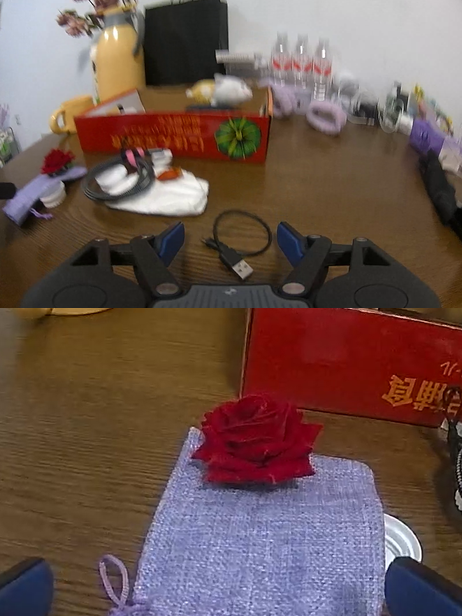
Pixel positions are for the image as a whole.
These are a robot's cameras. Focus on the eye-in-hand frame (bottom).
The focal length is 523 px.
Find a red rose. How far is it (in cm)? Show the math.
Pixel: (255, 442)
Opposite edges: (200, 430), (311, 455)
Apparent size = sqrt((311 - 200)**2 + (455 - 430)**2) = 114 px
Real size ~ 5.2 cm
Distance from the camera = focal length * real size / apparent size = 523 * 5.2 / 114 = 23.9 cm
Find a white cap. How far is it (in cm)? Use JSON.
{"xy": [402, 536], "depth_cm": 21.4}
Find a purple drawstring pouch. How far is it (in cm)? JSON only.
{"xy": [258, 582], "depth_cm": 18.7}
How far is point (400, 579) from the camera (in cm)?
12.8
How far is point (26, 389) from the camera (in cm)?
31.1
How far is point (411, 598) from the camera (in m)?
0.12
